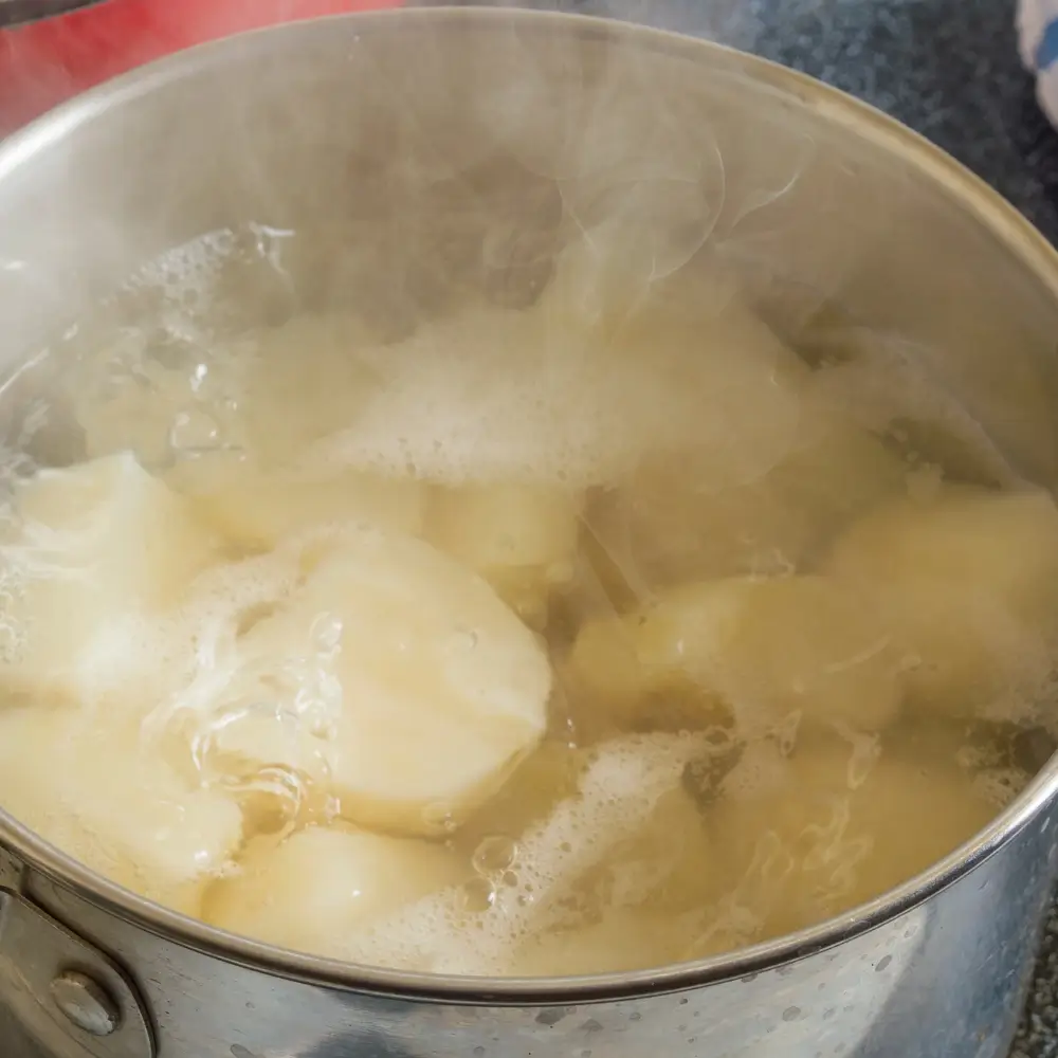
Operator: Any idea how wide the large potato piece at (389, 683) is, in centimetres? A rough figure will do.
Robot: 5 cm.
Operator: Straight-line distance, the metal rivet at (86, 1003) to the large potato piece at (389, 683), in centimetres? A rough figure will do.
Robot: 10 cm.
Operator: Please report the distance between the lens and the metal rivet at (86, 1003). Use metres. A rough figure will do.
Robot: 0.29 m.
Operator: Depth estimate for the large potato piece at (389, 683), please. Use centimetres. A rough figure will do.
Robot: 36 cm.
